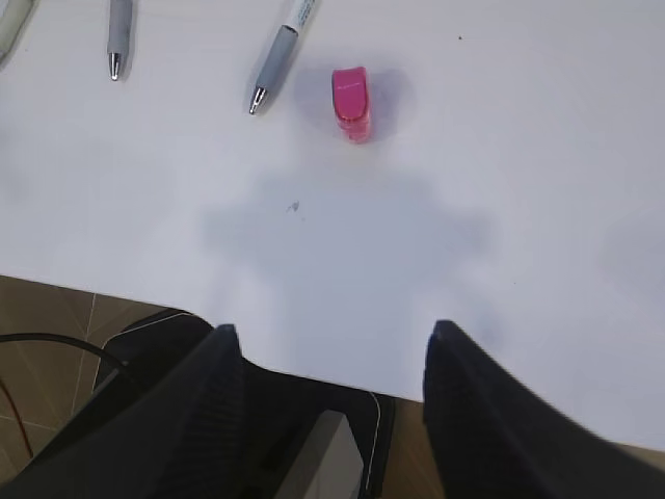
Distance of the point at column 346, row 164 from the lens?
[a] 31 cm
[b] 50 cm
[a] 31 cm

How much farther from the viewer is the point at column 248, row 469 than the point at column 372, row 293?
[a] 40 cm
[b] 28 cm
[a] 40 cm

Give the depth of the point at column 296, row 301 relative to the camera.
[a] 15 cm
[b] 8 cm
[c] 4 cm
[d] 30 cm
[d] 30 cm

